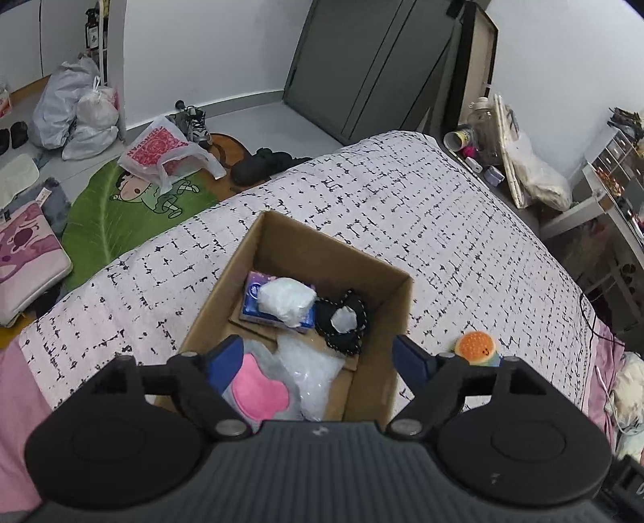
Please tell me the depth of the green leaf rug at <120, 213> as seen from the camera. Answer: approximately 82 centimetres
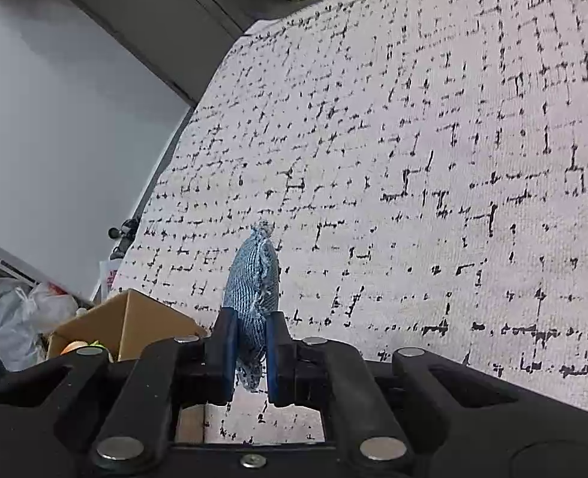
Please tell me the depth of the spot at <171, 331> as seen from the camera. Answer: approximately 38 centimetres
